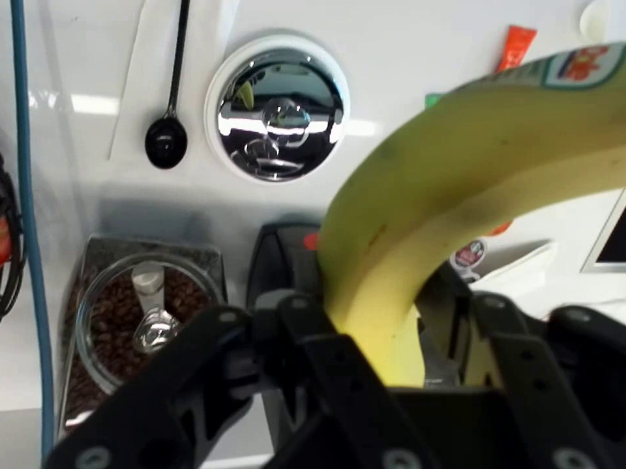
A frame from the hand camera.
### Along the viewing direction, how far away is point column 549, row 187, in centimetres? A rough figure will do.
roughly 12cm

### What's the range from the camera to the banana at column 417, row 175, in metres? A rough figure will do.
roughly 0.13m

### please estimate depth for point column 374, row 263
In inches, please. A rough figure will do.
roughly 5in

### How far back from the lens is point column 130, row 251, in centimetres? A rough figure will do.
roughly 41cm

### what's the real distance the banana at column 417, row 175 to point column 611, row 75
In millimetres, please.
roughly 45mm

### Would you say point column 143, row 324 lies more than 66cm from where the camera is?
no

